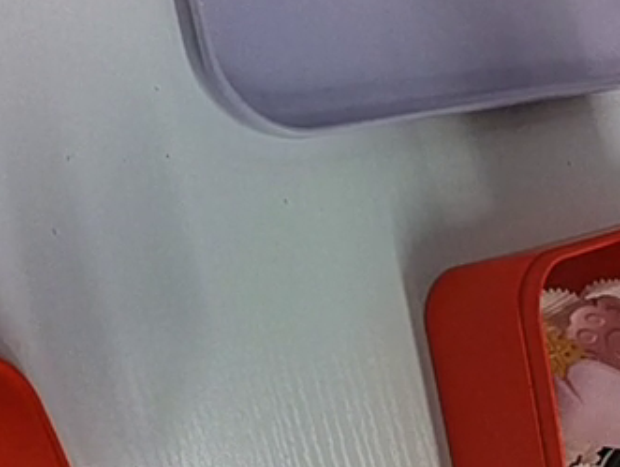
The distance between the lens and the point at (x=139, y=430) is 19.3 centimeters.
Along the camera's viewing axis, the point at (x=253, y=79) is 22.9 centimeters out.
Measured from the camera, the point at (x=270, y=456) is 21.2 centimeters away.
